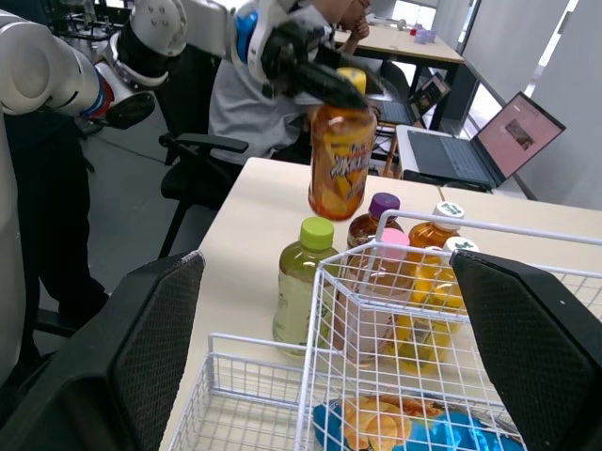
Give the pixel coordinates of a person. (241,108)
Can you see whether the spot at pixel (249,319) or the spot at pixel (424,421) is farther from the camera? spot at pixel (249,319)
Which object has the greater depth, the spot at pixel (187,297) or the spot at pixel (419,288)? spot at pixel (419,288)
